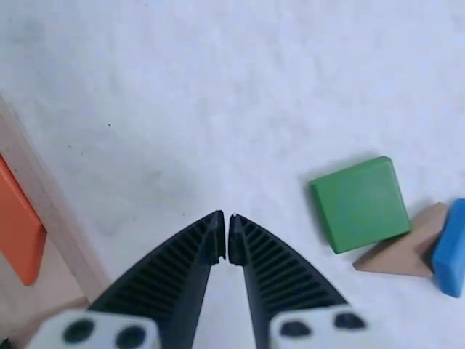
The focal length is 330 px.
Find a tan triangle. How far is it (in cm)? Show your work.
Pixel: (404, 254)
Endpoints: (400, 236), (430, 276)
Span in pixels = √((430 − 400)² + (276 − 236)²) = 50 px
Real span ≈ 2.5 cm
Depth = focal length × real span / span in pixels = 330 × 2.5 / 50 = 16.5 cm
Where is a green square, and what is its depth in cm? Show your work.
Pixel: (360, 207)
Endpoints: (320, 218), (400, 192)
Span in pixels = √((400 − 320)² + (218 − 192)²) = 84 px
Real span ≈ 3.7 cm
Depth = focal length × real span / span in pixels = 330 × 3.7 / 84 = 14.5 cm
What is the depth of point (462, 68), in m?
0.146
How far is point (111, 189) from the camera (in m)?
0.168
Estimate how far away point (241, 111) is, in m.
0.156
